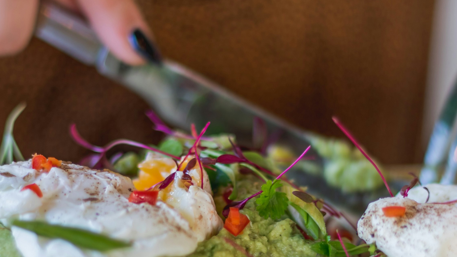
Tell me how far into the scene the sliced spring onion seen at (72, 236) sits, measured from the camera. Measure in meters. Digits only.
0.159
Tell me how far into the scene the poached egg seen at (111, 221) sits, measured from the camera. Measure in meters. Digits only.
0.166
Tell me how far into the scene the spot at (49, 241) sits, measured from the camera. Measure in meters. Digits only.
0.163
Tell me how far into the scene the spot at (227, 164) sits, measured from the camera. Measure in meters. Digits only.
0.213
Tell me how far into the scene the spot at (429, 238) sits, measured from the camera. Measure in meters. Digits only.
0.176
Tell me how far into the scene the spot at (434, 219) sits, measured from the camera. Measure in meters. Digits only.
0.181
